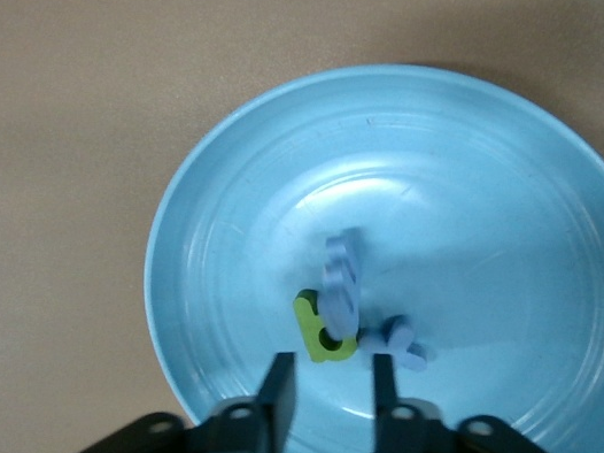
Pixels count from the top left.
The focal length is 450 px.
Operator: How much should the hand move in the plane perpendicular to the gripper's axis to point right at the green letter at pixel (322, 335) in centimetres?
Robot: Left 0.6 centimetres, then up 1.2 centimetres.
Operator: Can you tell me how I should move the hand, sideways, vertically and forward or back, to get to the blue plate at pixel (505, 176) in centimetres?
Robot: Right 6.5 centimetres, then up 8.1 centimetres, then forward 0.9 centimetres.
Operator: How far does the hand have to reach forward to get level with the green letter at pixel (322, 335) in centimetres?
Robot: 3.2 centimetres.
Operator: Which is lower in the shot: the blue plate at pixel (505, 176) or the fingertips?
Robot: The fingertips.
